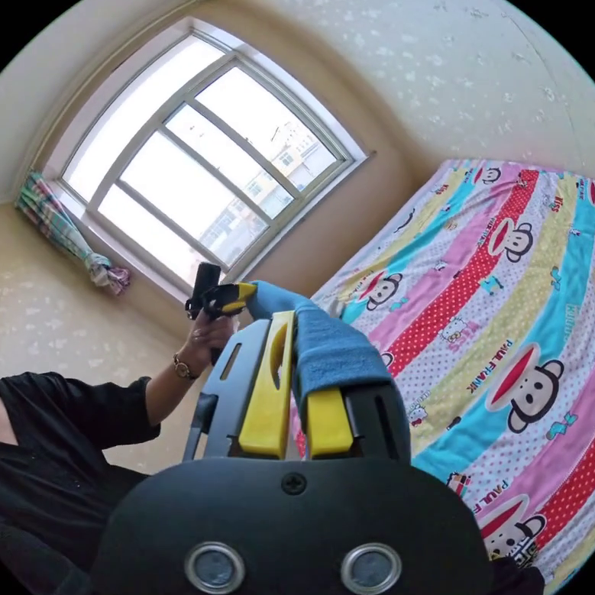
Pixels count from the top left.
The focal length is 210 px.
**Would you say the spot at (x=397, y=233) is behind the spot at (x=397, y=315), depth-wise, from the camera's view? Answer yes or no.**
yes

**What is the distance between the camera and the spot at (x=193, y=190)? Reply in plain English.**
136.0 centimetres.

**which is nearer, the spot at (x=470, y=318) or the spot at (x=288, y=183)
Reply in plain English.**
The closer one is the spot at (x=470, y=318).

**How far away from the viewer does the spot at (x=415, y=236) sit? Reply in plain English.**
That's 84.6 centimetres.

